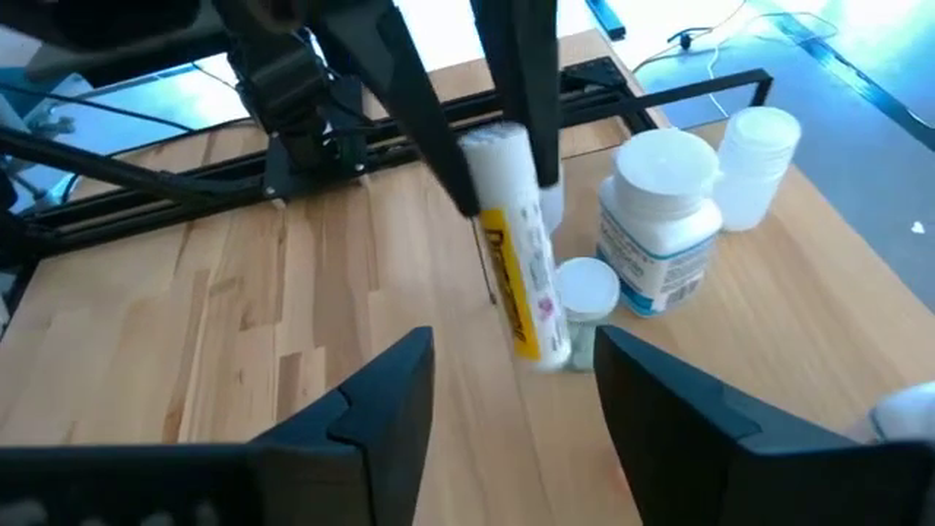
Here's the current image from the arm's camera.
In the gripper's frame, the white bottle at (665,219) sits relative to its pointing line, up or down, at 0.005 meters up.
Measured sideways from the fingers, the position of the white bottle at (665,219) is 0.066 meters right.
